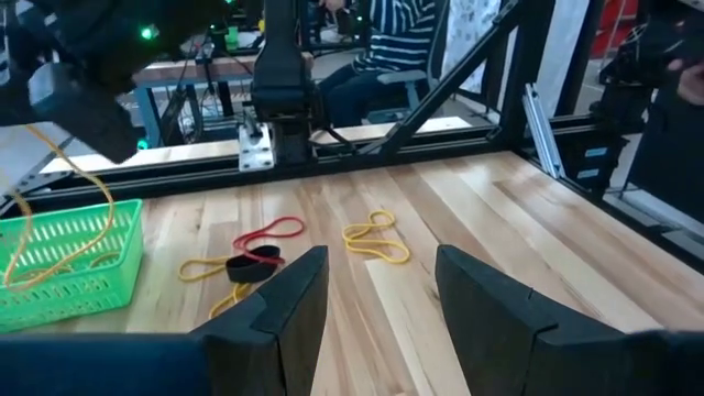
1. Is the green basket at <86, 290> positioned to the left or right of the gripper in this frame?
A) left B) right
A) left
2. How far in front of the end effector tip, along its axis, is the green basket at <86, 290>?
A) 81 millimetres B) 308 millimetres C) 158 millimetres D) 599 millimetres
C) 158 millimetres
